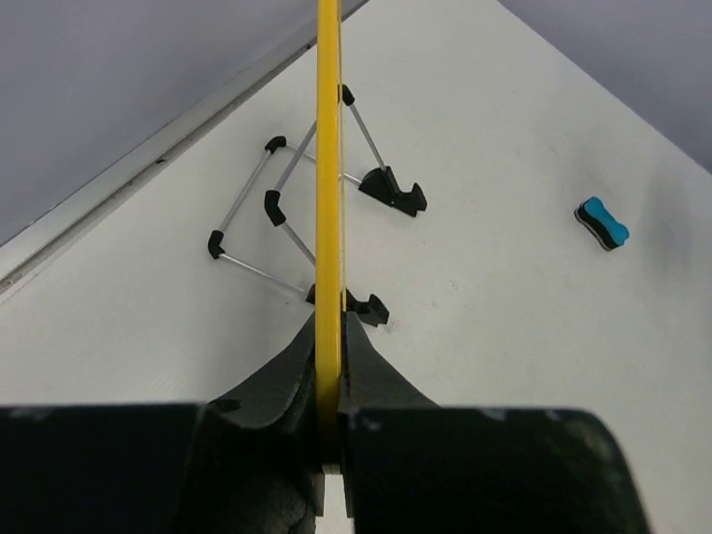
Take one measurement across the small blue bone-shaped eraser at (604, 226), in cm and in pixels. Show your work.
Real span: about 7.3 cm
Endpoints: (583, 203), (621, 245)
Span in the image = sqrt((621 - 583)^2 + (245 - 203)^2) = 57 px
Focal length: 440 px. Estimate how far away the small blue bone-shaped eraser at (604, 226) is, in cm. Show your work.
Distance = focal length * real span / span in the image = 440 * 7.3 / 57 = 56.4 cm
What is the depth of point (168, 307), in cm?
35.9
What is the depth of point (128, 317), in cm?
34.5
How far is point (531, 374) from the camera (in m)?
0.46
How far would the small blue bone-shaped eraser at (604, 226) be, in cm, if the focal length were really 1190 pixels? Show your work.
Distance = focal length * real span / span in the image = 1190 * 7.3 / 57 = 152.4 cm
